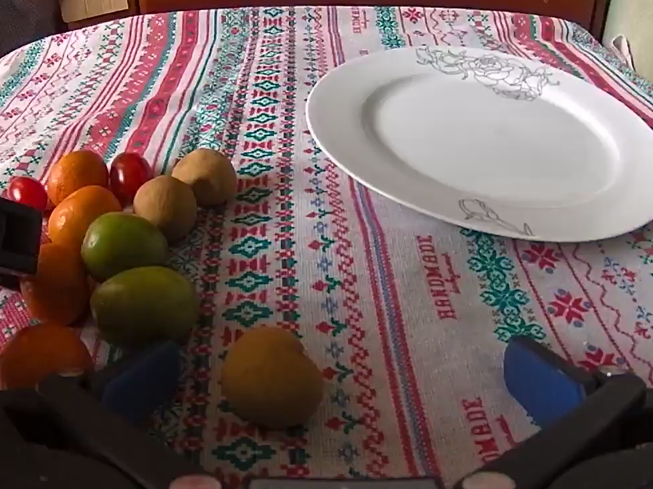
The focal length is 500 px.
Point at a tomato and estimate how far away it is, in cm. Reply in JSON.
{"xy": [22, 190], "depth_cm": 20.8}
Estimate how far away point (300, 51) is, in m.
0.35
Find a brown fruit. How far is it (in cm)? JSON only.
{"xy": [208, 172], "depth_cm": 20.7}
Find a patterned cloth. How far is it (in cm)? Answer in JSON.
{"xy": [405, 304], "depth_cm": 17.3}
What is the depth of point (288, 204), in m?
0.22
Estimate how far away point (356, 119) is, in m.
0.26
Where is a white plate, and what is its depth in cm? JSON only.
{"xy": [476, 138], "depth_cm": 26.1}
